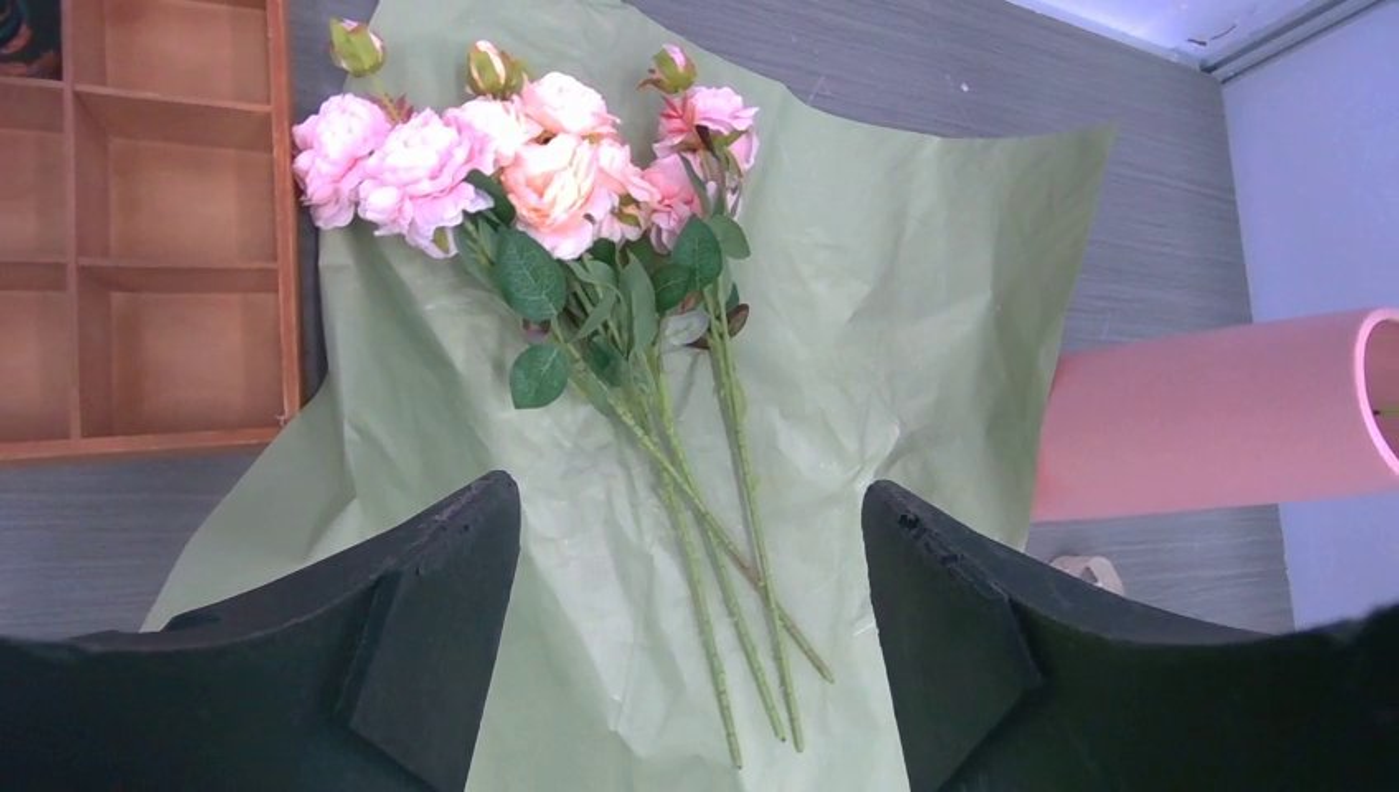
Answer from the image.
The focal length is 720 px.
One person says the flower near (342, 132) is left of the peach bloom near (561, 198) in the camera view; another says right. Which word did the mistaken person use: left or right? -> Right
If the arm was aimed at the peach bloom but stopped at the flower near (342, 132), on which side of its target did it miss, right or left? -> Left
A hand reaching in from which edge of the photo is more likely to knock the wooden tray near (147, 197), right or left? -> Left
